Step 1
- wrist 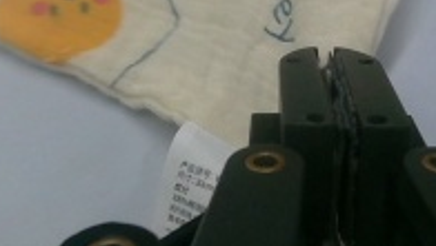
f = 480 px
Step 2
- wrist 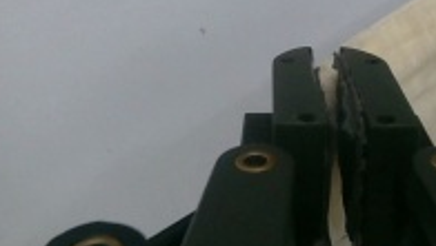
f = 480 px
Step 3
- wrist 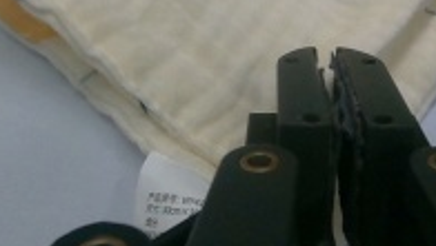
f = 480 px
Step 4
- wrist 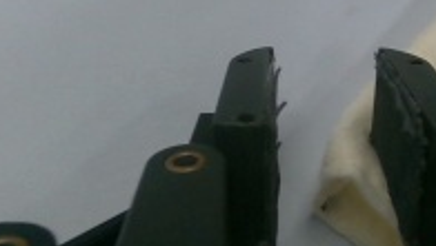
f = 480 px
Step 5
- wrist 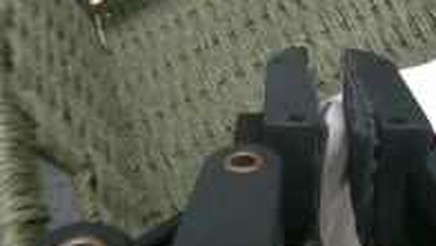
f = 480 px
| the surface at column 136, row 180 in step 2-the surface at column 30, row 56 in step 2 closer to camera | The surface at column 136, row 180 in step 2 |
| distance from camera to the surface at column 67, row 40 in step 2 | 202 mm |
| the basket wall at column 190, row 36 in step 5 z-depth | 288 mm |
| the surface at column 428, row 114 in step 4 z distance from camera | 76 mm |
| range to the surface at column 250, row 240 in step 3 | 61 mm |
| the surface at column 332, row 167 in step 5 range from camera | 99 mm |
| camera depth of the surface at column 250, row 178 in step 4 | 79 mm |
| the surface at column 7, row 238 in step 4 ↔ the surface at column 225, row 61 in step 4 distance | 80 mm |
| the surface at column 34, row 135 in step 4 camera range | 128 mm |
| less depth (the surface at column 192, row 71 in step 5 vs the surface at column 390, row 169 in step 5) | The surface at column 390, row 169 in step 5 |
